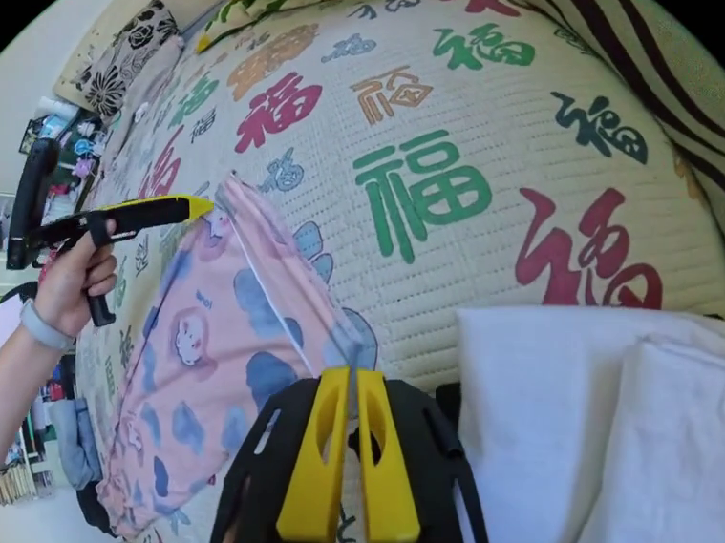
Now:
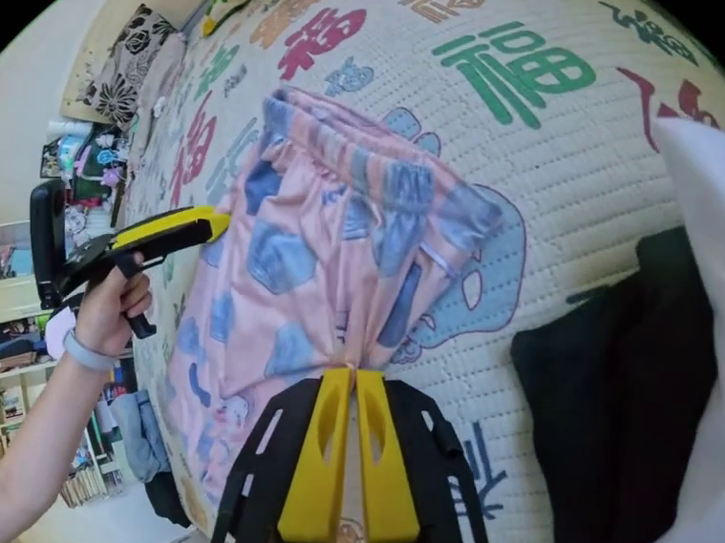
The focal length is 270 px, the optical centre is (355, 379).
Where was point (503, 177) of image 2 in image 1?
[370, 306]
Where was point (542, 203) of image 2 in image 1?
[394, 332]
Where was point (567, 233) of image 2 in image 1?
[408, 358]
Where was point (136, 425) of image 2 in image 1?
[72, 431]
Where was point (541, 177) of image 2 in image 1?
[398, 309]
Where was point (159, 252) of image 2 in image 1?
moved
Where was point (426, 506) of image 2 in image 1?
on the gripper
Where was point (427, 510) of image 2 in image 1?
on the gripper
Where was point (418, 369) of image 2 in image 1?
hidden
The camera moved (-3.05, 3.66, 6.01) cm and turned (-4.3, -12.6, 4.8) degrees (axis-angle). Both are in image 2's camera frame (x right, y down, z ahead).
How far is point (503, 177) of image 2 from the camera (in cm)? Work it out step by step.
Match in image 1: (370, 306)
Lens distortion: too large to triangulate
Depth ~ 9.6 cm
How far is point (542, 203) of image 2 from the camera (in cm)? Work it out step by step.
Match in image 1: (394, 332)
Lens distortion: too large to triangulate
Depth ~ 9.0 cm
